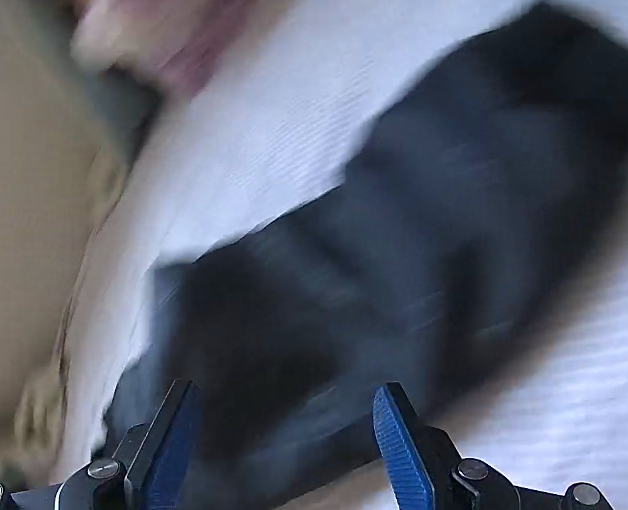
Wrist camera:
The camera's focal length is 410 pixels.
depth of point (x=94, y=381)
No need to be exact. Maybe 64 cm.
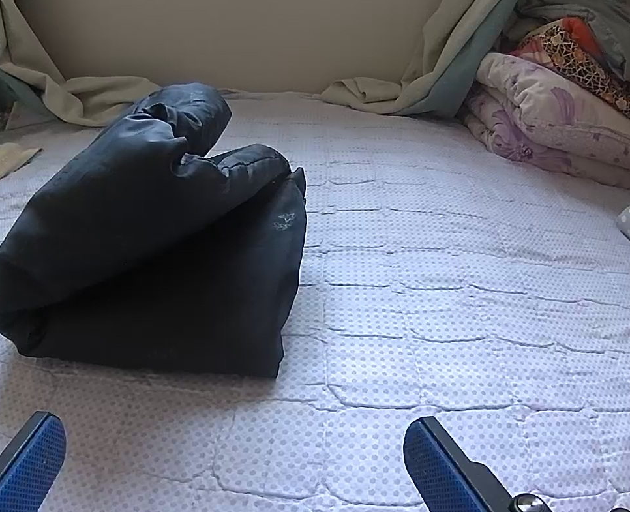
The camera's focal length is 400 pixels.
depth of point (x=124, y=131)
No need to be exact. Maybe 25 cm.
